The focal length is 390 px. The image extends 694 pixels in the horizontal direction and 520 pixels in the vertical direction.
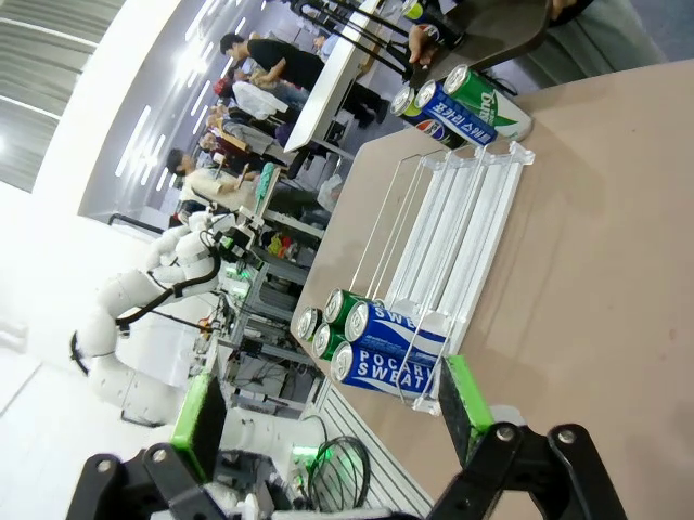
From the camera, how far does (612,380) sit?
0.296m

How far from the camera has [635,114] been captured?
13.47 inches

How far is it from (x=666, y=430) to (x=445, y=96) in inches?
19.80

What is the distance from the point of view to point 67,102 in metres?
3.081

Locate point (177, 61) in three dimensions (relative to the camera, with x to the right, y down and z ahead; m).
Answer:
(-2.125, -2.587, 4.124)

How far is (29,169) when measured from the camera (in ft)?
9.878

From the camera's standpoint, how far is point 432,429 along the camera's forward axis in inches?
19.28

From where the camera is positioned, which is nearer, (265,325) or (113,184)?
(265,325)

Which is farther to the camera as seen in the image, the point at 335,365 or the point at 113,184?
the point at 113,184

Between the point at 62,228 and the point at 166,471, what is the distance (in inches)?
165.60

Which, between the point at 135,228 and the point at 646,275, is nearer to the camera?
the point at 646,275

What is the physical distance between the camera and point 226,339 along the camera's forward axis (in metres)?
2.733

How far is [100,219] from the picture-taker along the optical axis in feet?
12.719

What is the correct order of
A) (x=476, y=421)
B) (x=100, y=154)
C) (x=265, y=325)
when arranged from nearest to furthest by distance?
(x=476, y=421)
(x=265, y=325)
(x=100, y=154)

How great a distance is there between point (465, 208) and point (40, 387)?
400.5 cm

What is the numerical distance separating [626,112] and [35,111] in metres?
4.649

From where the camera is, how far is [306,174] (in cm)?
445.7

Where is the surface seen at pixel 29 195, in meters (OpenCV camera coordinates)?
(-3.194, -0.736, 2.993)

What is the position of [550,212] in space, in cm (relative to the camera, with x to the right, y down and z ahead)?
(24.5, -6.8, 43.2)

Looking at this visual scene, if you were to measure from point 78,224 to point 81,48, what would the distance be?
193.0 centimetres

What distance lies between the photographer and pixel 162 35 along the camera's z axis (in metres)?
3.529

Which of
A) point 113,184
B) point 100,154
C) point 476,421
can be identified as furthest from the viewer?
point 113,184

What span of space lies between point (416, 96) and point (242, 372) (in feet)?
10.186
